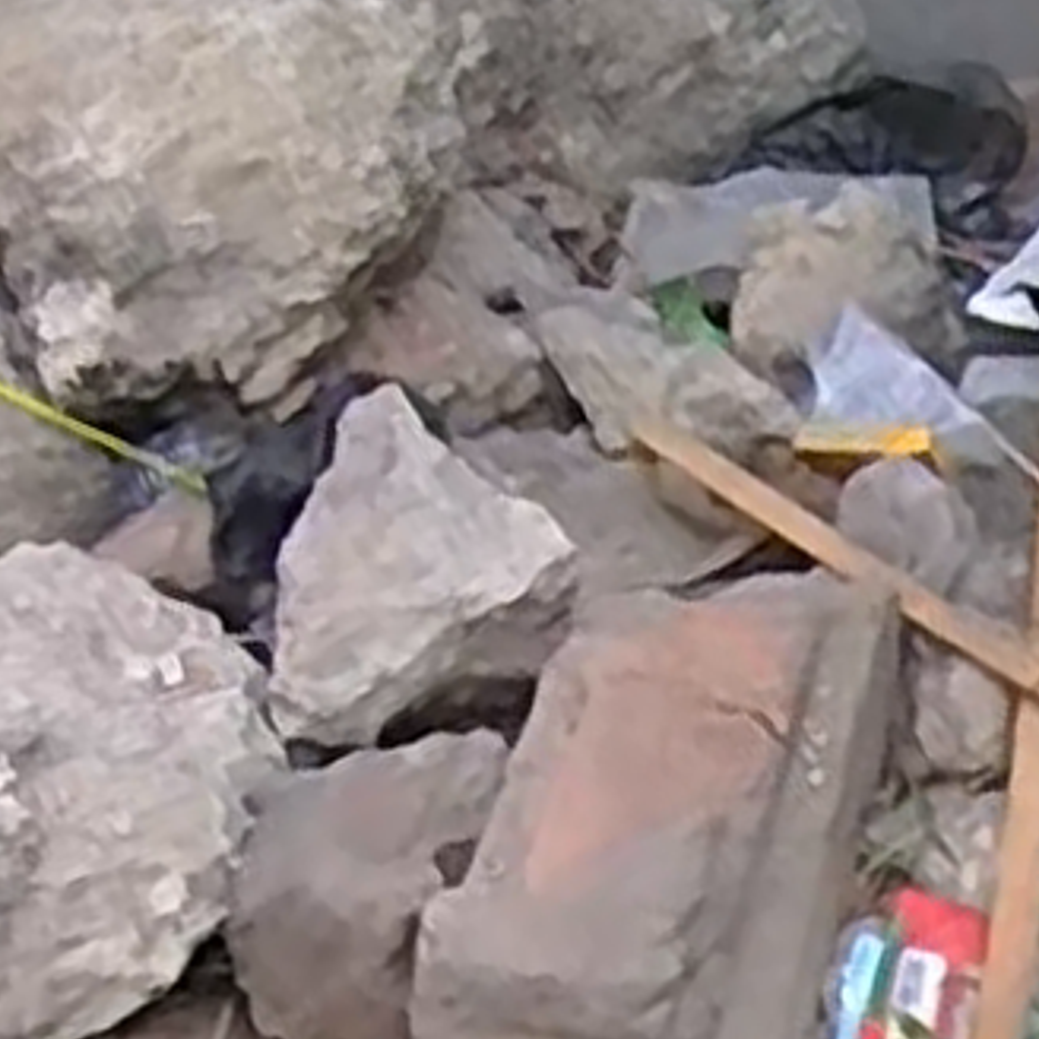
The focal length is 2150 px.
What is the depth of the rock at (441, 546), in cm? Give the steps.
Endpoints: (372, 391), (372, 744)
Real span ~ 19.0 cm
Span in pixels = 744 - 391 = 353 px
Depth = focal length * real span / span in pixels = 2150 * 19.0 / 353 = 115.7 cm
